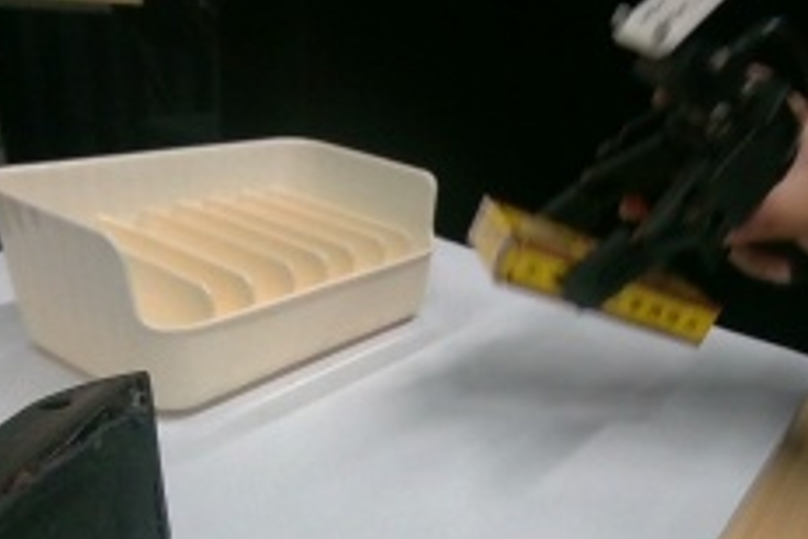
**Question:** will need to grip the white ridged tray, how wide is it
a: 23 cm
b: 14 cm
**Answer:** a

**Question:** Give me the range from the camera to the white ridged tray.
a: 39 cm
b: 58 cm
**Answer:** a

